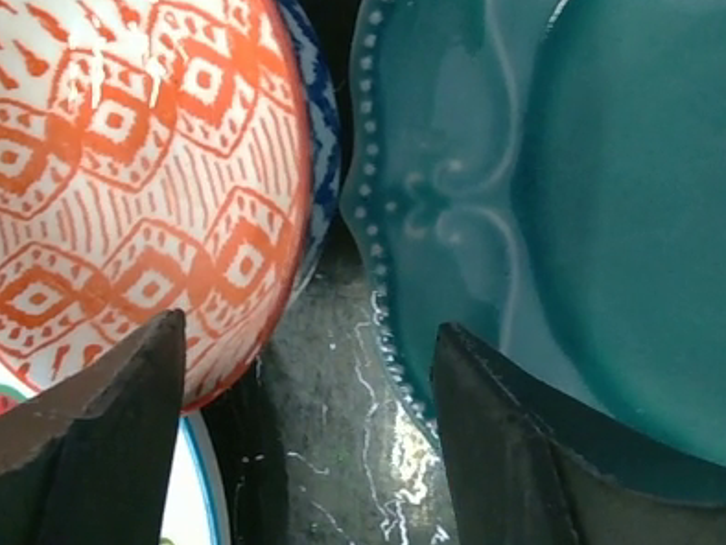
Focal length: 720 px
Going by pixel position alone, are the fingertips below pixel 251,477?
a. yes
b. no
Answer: b
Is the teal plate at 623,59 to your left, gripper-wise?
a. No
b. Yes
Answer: a
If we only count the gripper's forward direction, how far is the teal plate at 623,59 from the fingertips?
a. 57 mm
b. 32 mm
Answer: b
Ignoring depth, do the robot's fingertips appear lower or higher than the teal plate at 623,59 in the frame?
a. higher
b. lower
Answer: b
